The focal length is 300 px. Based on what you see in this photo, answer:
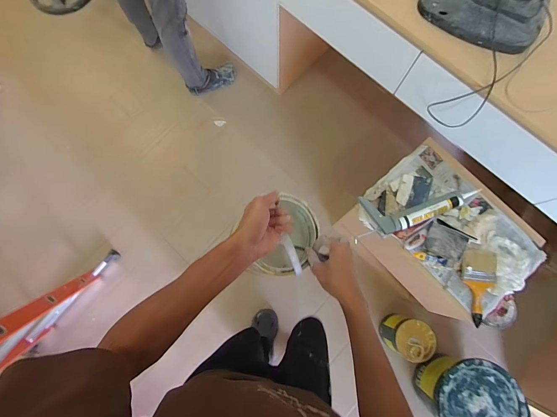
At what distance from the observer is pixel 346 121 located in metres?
1.592

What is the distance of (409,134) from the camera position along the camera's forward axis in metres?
1.407

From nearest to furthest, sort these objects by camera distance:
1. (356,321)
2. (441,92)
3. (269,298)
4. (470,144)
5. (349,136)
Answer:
(356,321) → (441,92) → (470,144) → (269,298) → (349,136)

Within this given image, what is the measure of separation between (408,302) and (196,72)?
1.491 metres

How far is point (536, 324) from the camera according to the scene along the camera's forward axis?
50.31 inches

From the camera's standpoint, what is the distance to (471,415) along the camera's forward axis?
3.264ft

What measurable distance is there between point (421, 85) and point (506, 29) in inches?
8.65

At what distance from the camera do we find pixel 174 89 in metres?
1.643

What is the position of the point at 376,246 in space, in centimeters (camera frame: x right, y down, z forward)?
(45.6, 17.5, 139.5)

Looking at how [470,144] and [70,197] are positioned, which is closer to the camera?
[470,144]

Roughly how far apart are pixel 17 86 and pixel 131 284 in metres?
1.193

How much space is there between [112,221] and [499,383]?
5.655 feet

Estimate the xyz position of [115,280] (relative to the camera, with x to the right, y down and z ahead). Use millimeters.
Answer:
(-797, 352, 1461)

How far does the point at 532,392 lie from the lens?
1.385 m

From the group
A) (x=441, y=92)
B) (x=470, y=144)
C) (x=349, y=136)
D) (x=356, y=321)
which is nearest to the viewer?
(x=356, y=321)

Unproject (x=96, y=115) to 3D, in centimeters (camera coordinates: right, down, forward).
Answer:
(-98.6, -50.2, 162.1)

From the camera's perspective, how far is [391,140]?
4.842 ft

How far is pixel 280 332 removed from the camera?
1372 mm

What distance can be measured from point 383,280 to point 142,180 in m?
1.292

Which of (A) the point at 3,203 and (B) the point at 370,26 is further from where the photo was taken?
(A) the point at 3,203

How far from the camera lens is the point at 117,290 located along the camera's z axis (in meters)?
1.471

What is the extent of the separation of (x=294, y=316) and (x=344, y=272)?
0.941 meters

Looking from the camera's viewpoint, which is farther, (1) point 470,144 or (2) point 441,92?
(1) point 470,144
